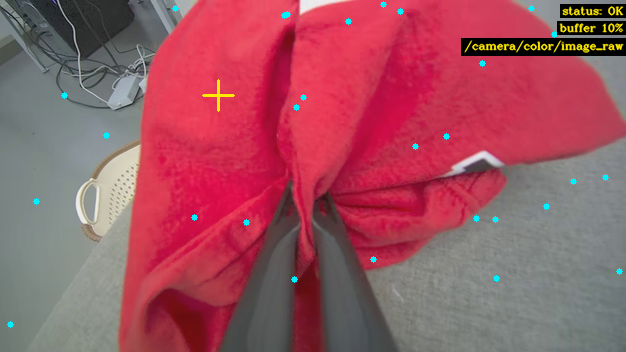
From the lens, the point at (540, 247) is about 11 centimetres away.
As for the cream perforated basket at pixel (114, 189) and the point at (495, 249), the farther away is the cream perforated basket at pixel (114, 189).
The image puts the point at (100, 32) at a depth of 124 centimetres.
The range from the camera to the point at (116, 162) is 58 centimetres.
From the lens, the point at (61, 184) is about 74 centimetres away.
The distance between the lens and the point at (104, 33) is 127 centimetres.
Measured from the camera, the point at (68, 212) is 67 centimetres away.
